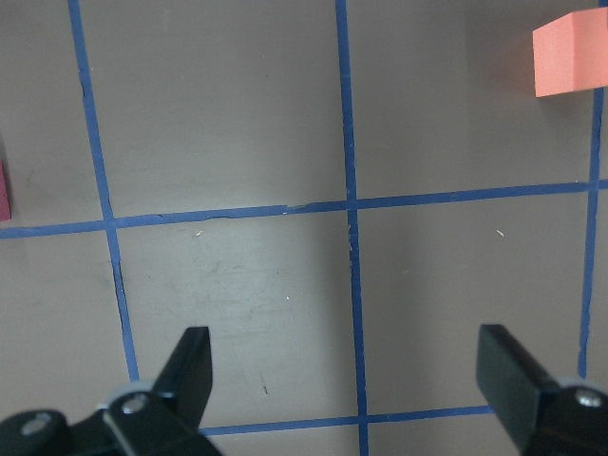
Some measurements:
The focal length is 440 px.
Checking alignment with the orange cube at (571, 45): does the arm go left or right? right
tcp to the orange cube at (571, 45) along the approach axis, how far It's 24.0 cm.
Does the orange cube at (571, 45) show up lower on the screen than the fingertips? No.
